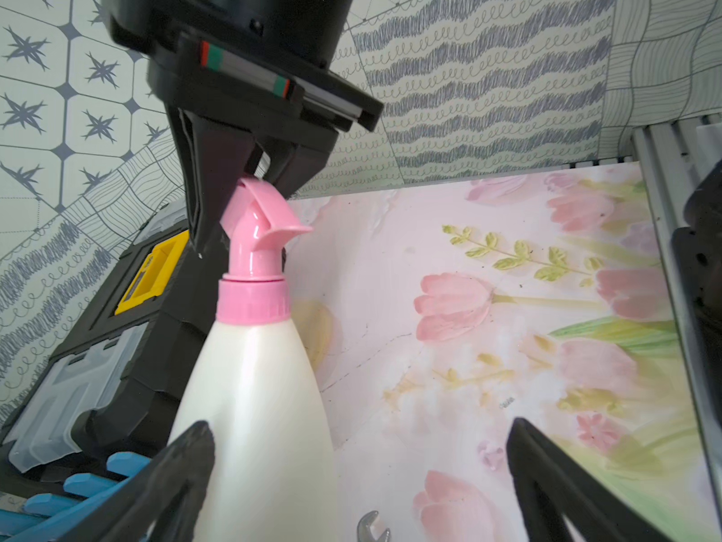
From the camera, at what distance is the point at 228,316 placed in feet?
0.427

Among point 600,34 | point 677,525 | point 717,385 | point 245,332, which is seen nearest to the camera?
point 245,332

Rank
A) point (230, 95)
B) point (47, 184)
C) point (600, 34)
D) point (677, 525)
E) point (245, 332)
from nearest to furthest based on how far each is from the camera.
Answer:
point (230, 95)
point (245, 332)
point (677, 525)
point (600, 34)
point (47, 184)

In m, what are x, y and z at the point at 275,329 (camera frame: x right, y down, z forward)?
(-0.037, 0.023, 0.132)

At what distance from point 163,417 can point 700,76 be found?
2.363 ft

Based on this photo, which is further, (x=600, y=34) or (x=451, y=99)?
(x=451, y=99)

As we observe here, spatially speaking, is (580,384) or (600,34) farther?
(600,34)

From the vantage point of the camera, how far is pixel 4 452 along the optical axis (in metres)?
0.261

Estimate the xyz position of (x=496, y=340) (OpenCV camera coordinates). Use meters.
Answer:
(0.152, 0.073, 0.345)

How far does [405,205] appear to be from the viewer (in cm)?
57.2

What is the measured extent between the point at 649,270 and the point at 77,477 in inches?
21.66

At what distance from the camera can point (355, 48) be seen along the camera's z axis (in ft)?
1.706

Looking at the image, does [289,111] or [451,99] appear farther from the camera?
[451,99]

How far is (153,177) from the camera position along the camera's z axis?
0.574 meters

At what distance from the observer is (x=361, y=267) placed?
0.512m

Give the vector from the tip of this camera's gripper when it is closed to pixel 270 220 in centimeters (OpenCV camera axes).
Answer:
(-3.7, -6.8, 2.9)

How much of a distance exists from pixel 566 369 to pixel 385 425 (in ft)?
0.625

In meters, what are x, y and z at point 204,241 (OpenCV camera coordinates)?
(-0.080, -0.014, 0.155)

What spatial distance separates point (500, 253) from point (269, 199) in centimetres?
36.6

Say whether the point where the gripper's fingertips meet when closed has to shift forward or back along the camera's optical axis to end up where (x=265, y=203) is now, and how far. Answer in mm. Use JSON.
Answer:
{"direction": "forward", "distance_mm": 32}

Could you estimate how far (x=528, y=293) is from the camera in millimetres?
364

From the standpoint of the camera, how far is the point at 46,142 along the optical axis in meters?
0.449

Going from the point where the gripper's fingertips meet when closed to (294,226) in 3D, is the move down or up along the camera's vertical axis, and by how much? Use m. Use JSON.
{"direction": "up", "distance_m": 0.066}

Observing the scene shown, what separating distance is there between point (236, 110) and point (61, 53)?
0.606 metres

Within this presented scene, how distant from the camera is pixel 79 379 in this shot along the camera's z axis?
0.945 ft

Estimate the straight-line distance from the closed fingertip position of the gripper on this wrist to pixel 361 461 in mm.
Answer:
264

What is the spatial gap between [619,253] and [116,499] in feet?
1.493
